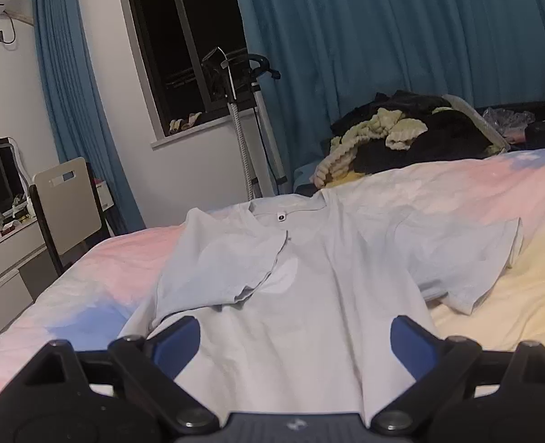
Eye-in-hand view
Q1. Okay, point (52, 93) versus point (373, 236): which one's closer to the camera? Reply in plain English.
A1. Point (373, 236), by the look of it.

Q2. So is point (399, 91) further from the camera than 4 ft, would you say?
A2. yes

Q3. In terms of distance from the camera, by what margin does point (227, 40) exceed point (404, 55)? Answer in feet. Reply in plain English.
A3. 0.9 ft more distance.

